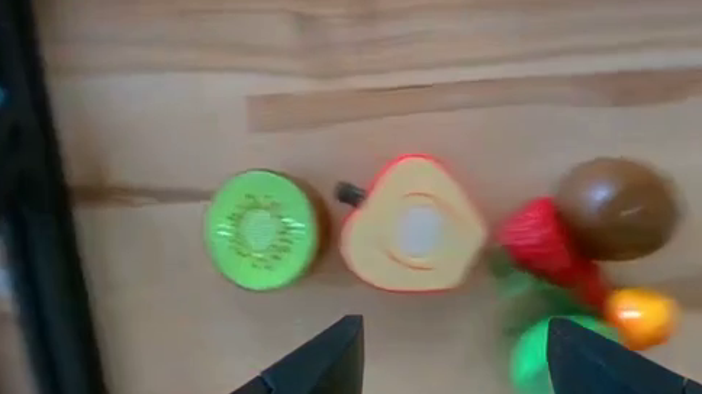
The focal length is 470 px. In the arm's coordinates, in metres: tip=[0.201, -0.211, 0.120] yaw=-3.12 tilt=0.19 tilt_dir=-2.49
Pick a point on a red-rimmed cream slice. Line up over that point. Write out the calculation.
Red-rimmed cream slice: at (414, 232)
Going straight down, the gripper lands at: (406, 253)
Error right in the image ≈ 0.004 m
Error up in the image ≈ 0.009 m
Image right, in the arm's axes = (cos(yaw), sin(yaw)) = (cos(-3.12), sin(-3.12)) = (-1.000, -0.022)
Image up, in the arm's axes = (-sin(yaw), cos(yaw)) = (0.022, -1.000)
Move = error right × image right + error up × image up = 0.004 × (-1.000, -0.022) + 0.009 × (0.022, -1.000) = (-0.004, -0.009) m
Goal = tip + move = (0.201, -0.211) + (-0.004, -0.009) = (0.197, -0.220) m
Distance to move = √((-0.004)² + (-0.009)²) = 0.010 m
Lined up before the move (within 0.02 m)? 0.010 < 0.02, so yes
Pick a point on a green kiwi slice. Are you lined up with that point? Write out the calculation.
Green kiwi slice: at (261, 215)
Going straight down, the gripper lands at: (406, 253)
Error right in the image ≈ -0.056 m
Error up in the image ≈ 0.017 m
Image right, in the arm's axes = (cos(yaw), sin(yaw)) = (cos(-3.12), sin(-3.12)) = (-1.000, -0.022)
Image up, in the arm's axes = (-sin(yaw), cos(yaw)) = (0.022, -1.000)
Move = error right × image right + error up × image up = -0.056 × (-1.000, -0.022) + 0.017 × (0.022, -1.000) = (0.056, -0.016) m
Goal = tip + move = (0.201, -0.211) + (0.056, -0.016) = (0.257, -0.227) m
Distance to move = √(0.056² + (-0.016)²) = 0.058 m
Lined up (within 0.02 m)? 0.058 ≥ 0.02, so no
